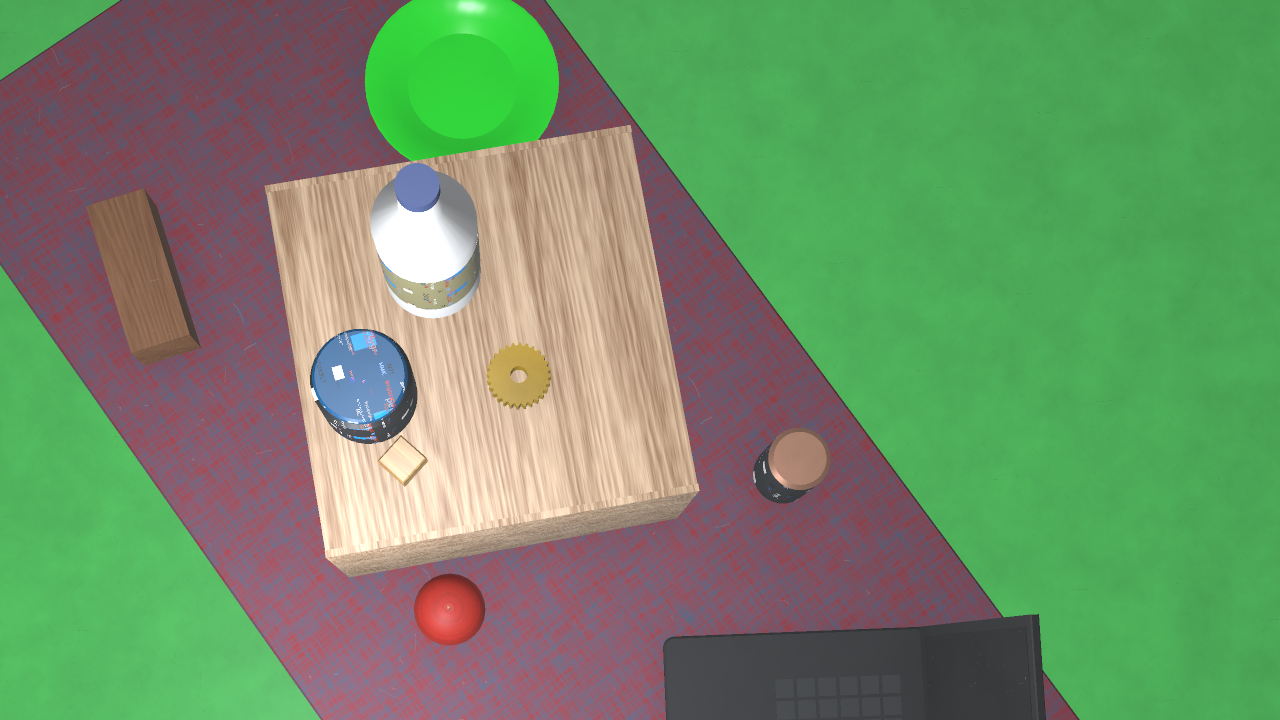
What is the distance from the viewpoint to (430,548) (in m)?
1.887

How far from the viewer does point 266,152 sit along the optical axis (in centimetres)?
209.6

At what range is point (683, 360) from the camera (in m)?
2.087

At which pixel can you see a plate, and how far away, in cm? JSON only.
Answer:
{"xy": [460, 77], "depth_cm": 211.2}

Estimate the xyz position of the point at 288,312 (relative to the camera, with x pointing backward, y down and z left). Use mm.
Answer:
(-1815, -37, 277)

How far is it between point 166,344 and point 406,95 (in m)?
0.319

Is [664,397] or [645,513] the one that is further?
[645,513]

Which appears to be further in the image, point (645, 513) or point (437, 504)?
point (645, 513)

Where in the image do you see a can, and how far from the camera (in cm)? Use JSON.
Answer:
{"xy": [791, 465], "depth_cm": 194.2}

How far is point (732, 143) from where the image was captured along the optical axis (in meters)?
2.860

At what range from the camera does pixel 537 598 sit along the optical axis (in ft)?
6.718

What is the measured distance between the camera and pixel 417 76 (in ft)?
6.922

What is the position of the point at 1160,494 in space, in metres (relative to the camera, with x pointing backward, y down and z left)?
(-2.821, 0.165, -0.637)

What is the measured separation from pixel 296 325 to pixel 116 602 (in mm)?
1034

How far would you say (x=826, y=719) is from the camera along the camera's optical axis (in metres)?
2.033

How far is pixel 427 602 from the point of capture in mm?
1990

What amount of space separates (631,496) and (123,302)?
504mm

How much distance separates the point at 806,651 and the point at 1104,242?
1014mm

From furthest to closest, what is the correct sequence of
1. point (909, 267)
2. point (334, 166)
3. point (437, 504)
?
point (909, 267) → point (334, 166) → point (437, 504)
